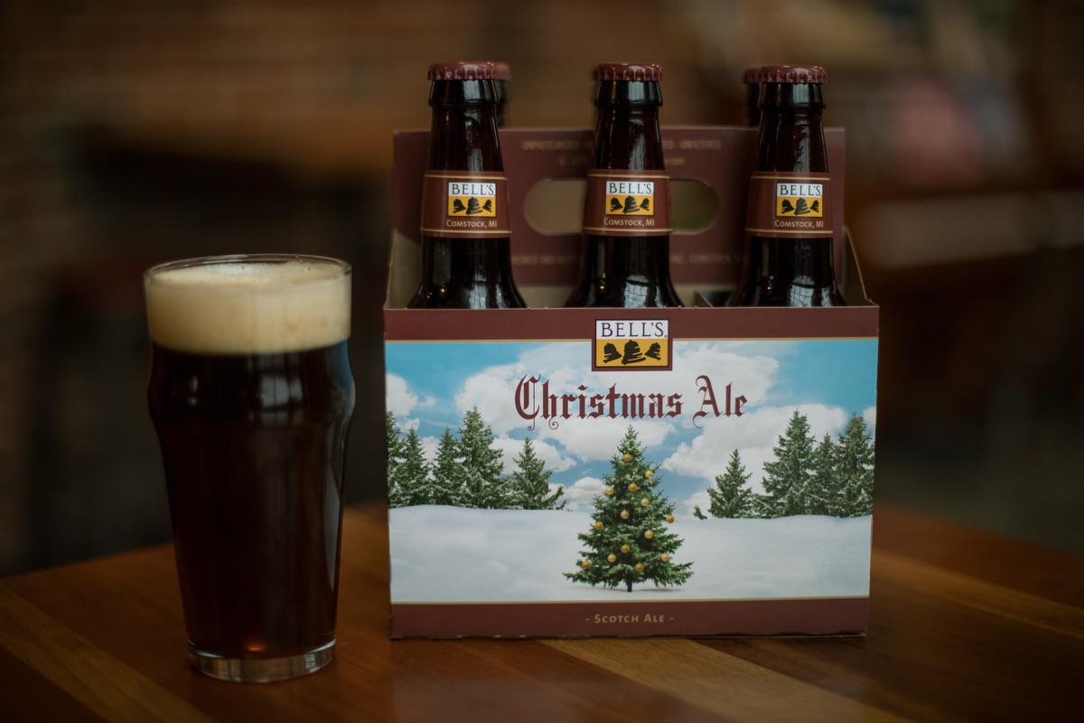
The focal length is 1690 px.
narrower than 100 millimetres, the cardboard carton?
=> nope
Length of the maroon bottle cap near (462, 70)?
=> about 27 millimetres
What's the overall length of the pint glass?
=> about 156 millimetres
